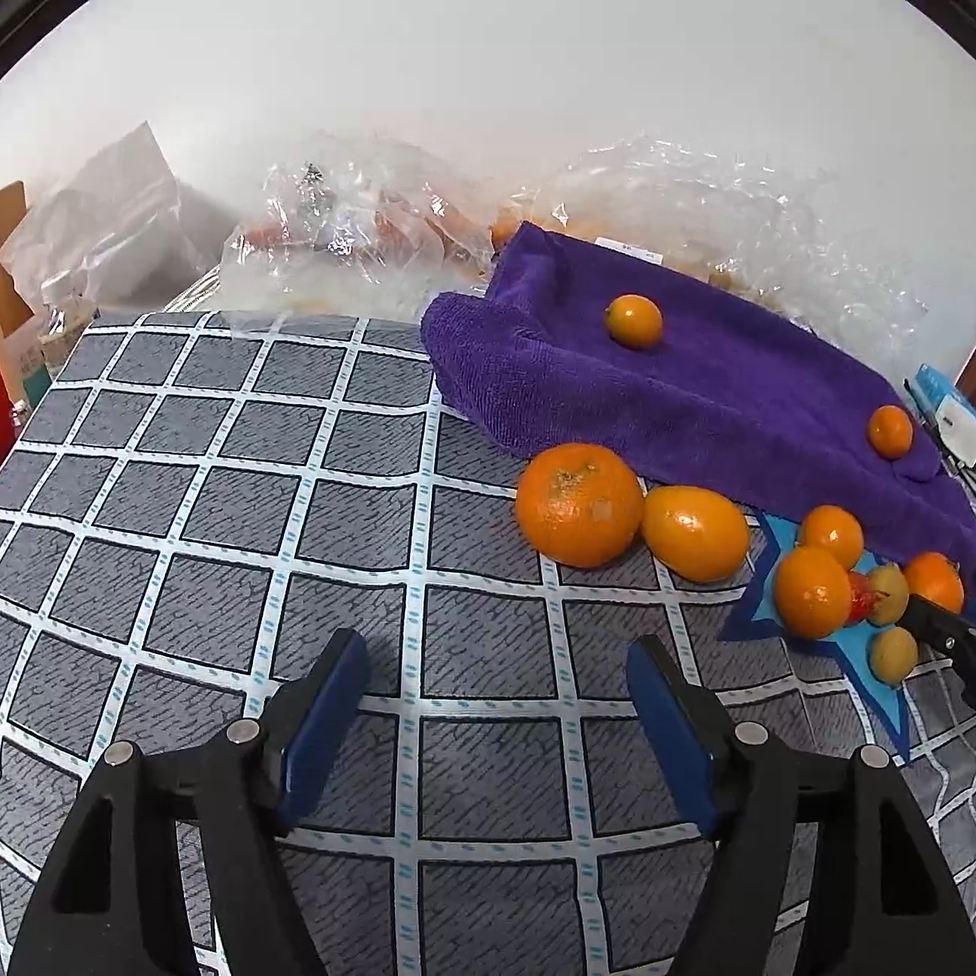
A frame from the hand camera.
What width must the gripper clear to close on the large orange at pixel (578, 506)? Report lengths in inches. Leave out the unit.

1.6

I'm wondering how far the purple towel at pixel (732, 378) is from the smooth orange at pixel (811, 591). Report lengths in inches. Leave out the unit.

7.1

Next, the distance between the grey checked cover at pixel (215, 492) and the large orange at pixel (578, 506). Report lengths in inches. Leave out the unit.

4.8

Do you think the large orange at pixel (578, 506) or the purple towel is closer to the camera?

large orange

